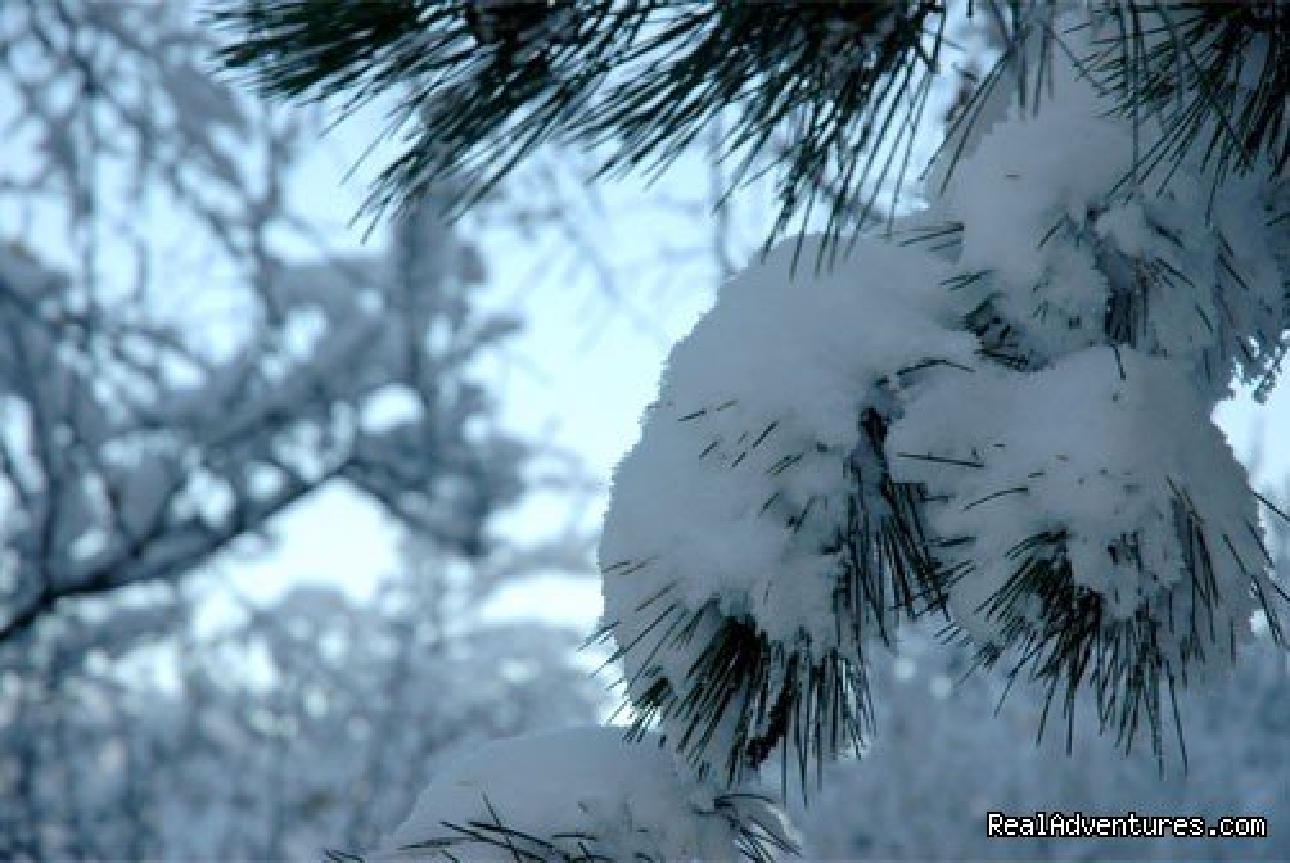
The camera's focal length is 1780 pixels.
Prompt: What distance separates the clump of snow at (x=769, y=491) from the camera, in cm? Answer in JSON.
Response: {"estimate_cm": 80.9}

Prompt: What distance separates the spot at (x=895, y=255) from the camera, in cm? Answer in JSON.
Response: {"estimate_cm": 87.2}

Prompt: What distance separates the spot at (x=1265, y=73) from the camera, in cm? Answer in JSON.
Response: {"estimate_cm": 84.3}

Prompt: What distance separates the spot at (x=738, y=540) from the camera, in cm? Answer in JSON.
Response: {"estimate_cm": 80.1}

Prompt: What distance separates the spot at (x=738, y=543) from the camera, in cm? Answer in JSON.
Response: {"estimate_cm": 80.0}

